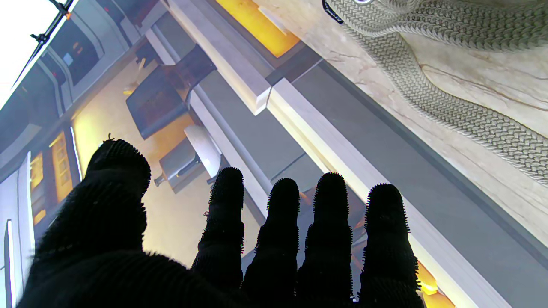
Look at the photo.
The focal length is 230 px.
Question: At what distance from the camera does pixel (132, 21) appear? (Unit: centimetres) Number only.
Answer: 73.9

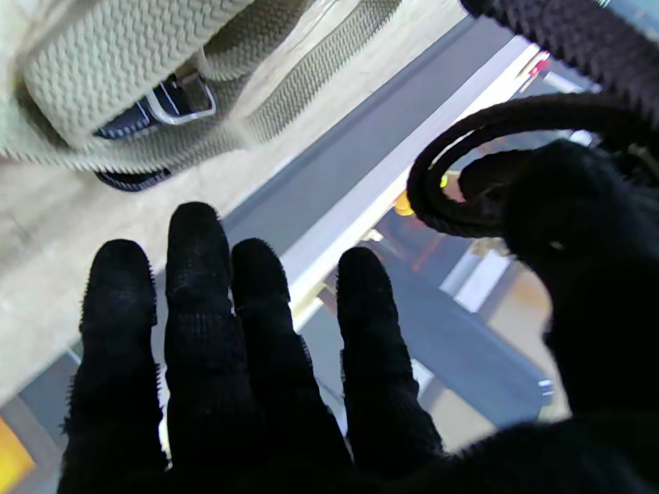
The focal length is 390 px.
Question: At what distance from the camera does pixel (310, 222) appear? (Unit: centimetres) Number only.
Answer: 47.0

